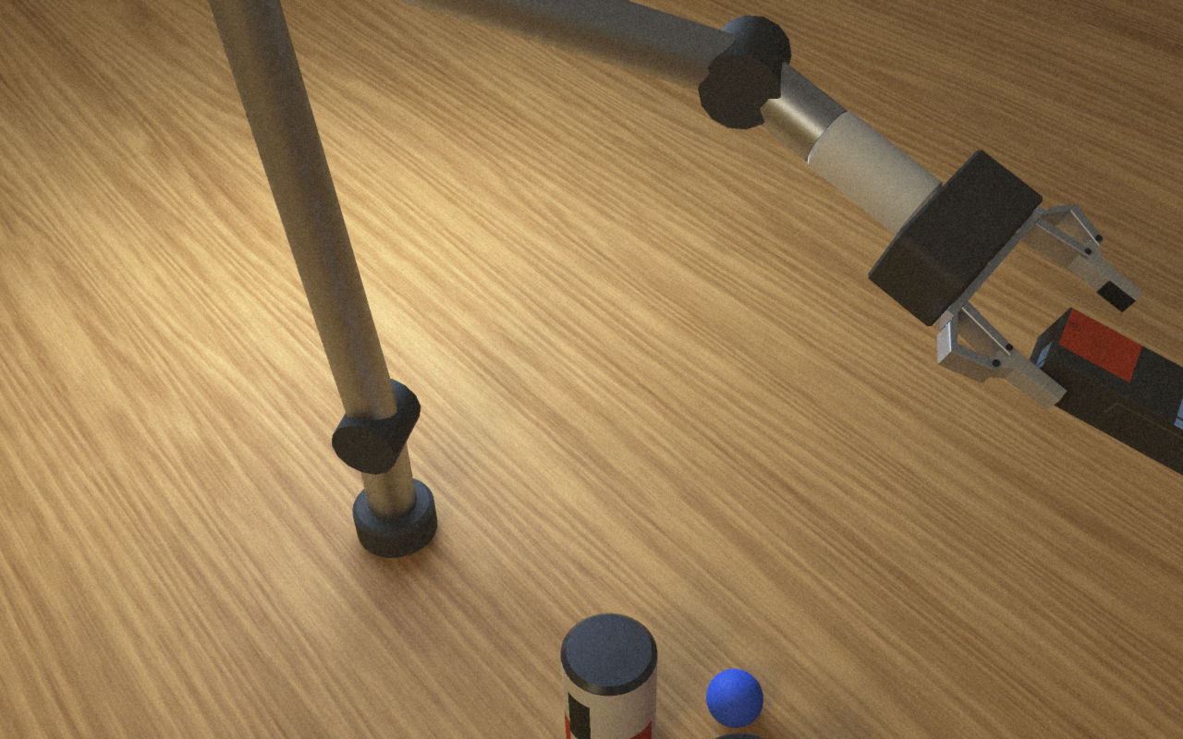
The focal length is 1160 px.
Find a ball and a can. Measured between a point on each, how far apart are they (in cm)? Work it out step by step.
Ball: at (735, 698), depth ~ 85.1 cm
Can: at (609, 679), depth ~ 77.0 cm
Gap in the image plane ~ 10.0 cm
Depth gap = 85.1 - 77.0 = 8.1 cm
Total distance = sqrt(gap in the image plane**2 + depth gap**2) = sqrt(10.0**2 + 8.1**2) = 12.9 cm
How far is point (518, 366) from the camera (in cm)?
118.9
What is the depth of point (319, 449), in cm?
110.6
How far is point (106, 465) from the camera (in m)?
1.097
